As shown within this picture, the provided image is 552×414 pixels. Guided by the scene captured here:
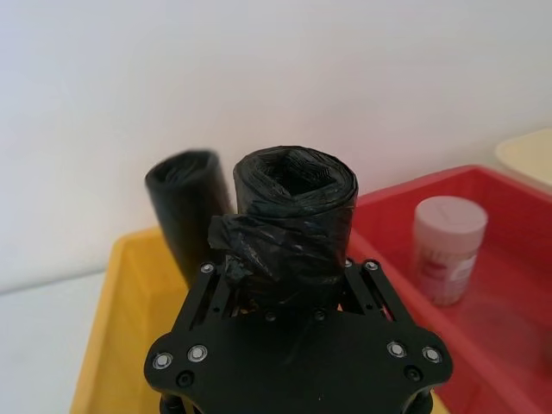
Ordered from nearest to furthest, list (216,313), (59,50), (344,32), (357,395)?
(357,395) → (216,313) → (59,50) → (344,32)

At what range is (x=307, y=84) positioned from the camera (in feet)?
1.050

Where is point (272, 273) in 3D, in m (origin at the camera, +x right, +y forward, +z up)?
(-0.001, 0.119, -0.023)

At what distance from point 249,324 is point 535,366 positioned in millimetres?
255

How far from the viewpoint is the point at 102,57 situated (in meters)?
0.249

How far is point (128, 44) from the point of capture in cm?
25.2

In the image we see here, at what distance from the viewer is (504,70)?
411mm

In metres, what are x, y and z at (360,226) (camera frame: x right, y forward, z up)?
(0.083, 0.331, -0.017)

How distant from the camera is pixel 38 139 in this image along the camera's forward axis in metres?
0.261

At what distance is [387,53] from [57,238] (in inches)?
14.50

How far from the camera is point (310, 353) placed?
0.334 ft

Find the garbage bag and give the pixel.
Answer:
(295, 211)

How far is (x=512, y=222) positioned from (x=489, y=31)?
0.720 ft

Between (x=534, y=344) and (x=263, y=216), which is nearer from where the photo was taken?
(x=263, y=216)

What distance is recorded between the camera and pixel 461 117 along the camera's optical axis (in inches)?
16.27

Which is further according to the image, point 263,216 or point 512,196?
point 512,196

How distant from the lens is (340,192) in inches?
4.61

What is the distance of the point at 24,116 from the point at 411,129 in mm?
372
